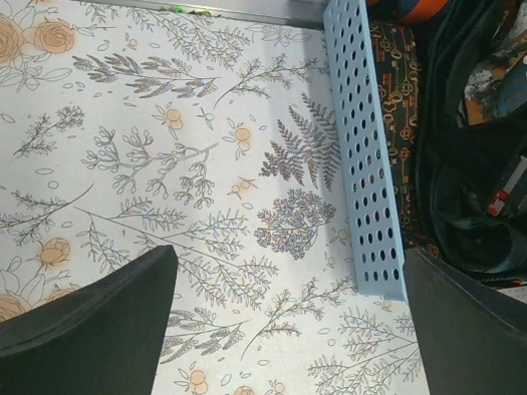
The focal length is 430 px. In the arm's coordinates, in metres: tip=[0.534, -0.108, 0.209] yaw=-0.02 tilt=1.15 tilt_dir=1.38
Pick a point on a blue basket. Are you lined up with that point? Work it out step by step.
Blue basket: pixel (371, 206)
Where the gripper would land if lowered vertically: (201, 285)
Offset right in the picture ~ 0.118 m
Offset up in the picture ~ 0.059 m
Picture right, in the arm's axes = (cos(yaw), sin(yaw)) = (cos(-0.02), sin(-0.02)) = (1.000, -0.020)
Picture up, in the arm's axes = (-sin(yaw), cos(yaw)) = (0.020, 1.000)
Move = offset right * picture right + offset up * picture up = 0.118 * (1.000, -0.020) + 0.059 * (0.020, 1.000) = (0.119, 0.057) m
New position = tip + move = (0.534, -0.108) + (0.119, 0.057) = (0.653, -0.051) m
Length of the move = sqrt(0.119**2 + 0.057**2) = 0.132 m
Lined up (within 0.02 m)? 0.132 >= 0.02, so no
